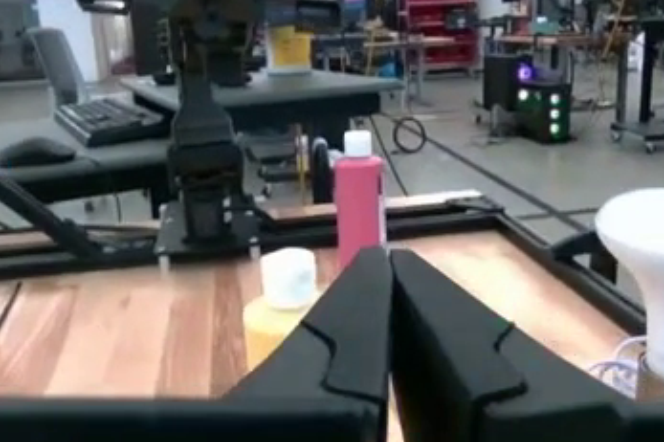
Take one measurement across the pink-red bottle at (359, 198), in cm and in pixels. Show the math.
Physical span: about 4.8 cm
Endpoints: (335, 200), (383, 198)
Span in the image = sqrt((383 - 335)^2 + (200 - 198)^2) = 48 px
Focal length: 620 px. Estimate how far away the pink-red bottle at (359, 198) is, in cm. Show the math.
Depth = focal length * physical span / span in the image = 620 * 4.8 / 48 = 62.0 cm
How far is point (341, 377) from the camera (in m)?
0.062
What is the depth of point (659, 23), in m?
4.412
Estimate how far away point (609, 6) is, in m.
4.740
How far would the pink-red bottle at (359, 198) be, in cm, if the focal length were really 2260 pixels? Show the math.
Depth = focal length * physical span / span in the image = 2260 * 4.8 / 48 = 226.0 cm
